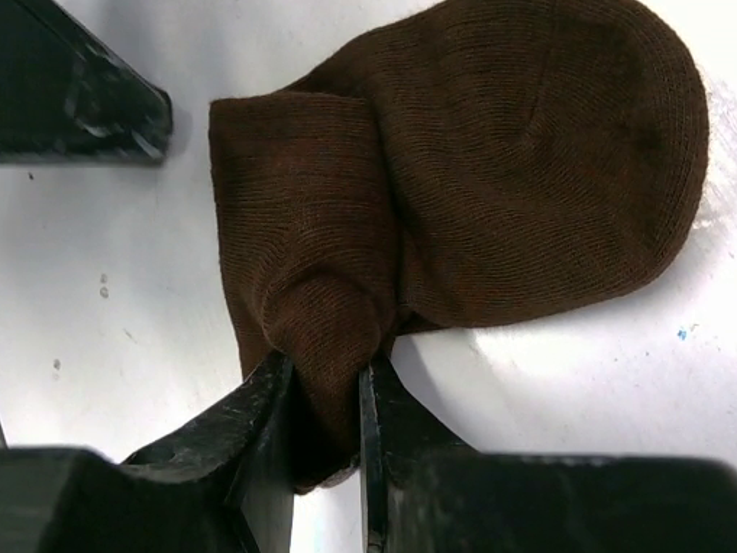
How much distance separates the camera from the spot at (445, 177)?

Measured from the camera, the spot at (445, 177) is 13.3 cm away.

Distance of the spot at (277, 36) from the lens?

Looking through the camera, the spot at (277, 36) is about 17.4 cm away.

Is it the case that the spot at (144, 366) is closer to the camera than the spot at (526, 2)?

nope

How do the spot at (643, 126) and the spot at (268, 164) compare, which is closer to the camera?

Between the spot at (643, 126) and the spot at (268, 164), the one closer to the camera is the spot at (643, 126).

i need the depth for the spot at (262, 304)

The distance from the camera to the spot at (262, 304) is 13.4 cm.

